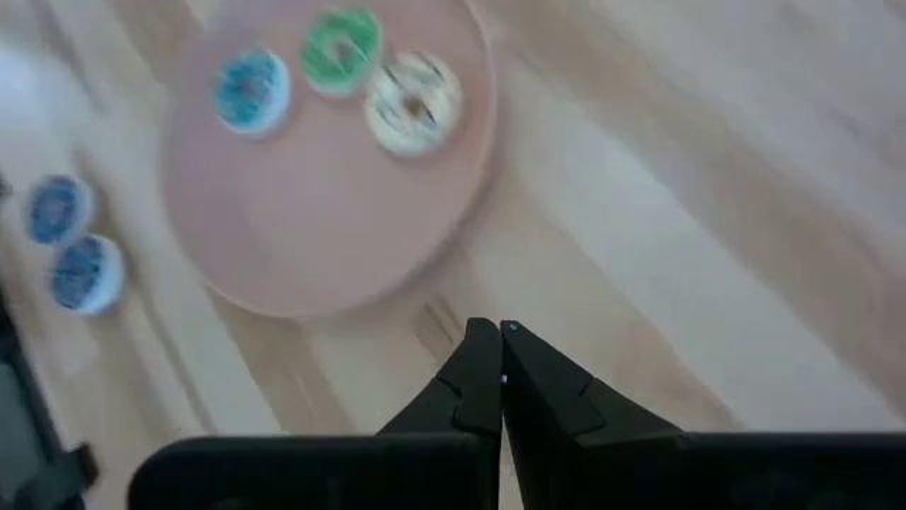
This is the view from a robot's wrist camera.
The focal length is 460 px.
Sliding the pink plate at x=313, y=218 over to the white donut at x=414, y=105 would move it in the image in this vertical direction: up.
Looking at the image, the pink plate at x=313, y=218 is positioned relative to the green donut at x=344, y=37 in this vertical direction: down.
